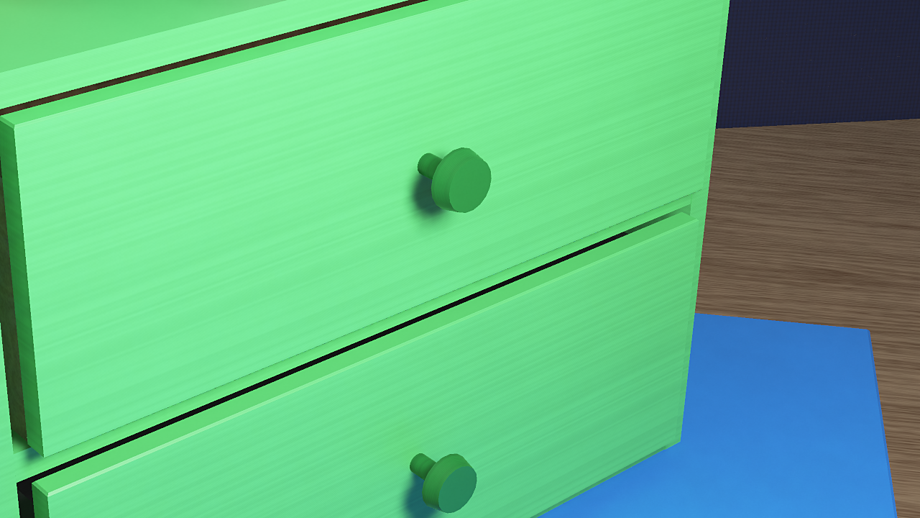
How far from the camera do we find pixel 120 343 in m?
0.669

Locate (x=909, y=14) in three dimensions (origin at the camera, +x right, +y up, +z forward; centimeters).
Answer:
(88.7, 48.3, 345.8)

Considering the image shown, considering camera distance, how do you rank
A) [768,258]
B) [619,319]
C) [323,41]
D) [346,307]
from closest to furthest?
1. [323,41]
2. [346,307]
3. [619,319]
4. [768,258]

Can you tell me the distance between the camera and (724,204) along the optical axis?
3187 millimetres

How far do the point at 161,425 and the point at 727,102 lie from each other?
8.645 ft

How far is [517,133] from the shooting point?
0.782m

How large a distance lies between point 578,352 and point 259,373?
0.195 meters

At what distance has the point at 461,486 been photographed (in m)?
0.803

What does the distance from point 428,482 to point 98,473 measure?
0.554 feet

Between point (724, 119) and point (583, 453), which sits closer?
point (583, 453)

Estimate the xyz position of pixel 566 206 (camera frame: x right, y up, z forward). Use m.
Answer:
(0.050, 0.025, 0.825)

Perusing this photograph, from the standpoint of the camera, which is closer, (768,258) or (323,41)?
(323,41)

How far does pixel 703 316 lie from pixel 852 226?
6.808 feet

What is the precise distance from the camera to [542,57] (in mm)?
774

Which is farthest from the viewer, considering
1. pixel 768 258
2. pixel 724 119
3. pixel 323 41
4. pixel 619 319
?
pixel 724 119

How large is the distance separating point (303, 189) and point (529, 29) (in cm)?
13.0

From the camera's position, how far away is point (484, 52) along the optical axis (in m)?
0.747

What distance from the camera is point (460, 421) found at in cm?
83.1

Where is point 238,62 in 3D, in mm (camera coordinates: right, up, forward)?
(-83, 74, 660)

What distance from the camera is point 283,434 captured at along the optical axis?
750 mm

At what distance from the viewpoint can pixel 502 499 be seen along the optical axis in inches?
34.55

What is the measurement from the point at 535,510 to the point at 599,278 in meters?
0.128
